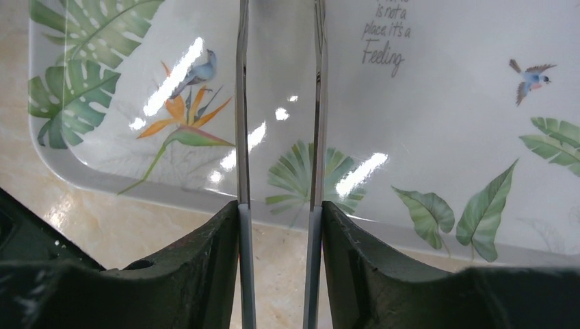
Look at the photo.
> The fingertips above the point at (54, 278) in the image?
yes
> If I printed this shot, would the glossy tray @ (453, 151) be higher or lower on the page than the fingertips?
higher
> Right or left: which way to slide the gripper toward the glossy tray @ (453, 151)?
right
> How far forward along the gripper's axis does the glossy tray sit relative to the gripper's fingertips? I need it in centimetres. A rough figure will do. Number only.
6
